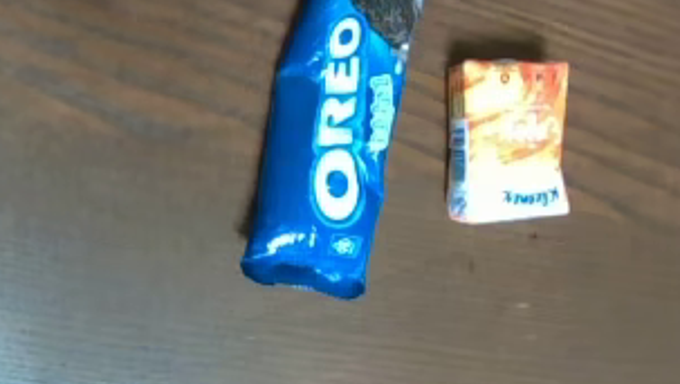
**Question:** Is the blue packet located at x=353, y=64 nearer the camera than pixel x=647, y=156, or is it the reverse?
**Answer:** The blue packet located at x=353, y=64, by the look of it.

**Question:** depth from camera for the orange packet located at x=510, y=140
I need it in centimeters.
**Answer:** Its depth is about 34.0 centimetres.

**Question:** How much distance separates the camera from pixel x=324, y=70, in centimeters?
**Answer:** It's 31.2 centimetres away.

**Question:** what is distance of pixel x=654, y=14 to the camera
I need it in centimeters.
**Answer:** 40.2 centimetres.

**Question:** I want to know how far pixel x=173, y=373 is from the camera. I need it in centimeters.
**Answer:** Roughly 32.2 centimetres.

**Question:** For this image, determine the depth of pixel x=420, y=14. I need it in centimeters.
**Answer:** I'd estimate 35.4 centimetres.

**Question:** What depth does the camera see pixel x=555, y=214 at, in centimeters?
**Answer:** Somewhere near 38.8 centimetres.

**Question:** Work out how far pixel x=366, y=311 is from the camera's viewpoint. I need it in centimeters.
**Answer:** That's 35.4 centimetres.

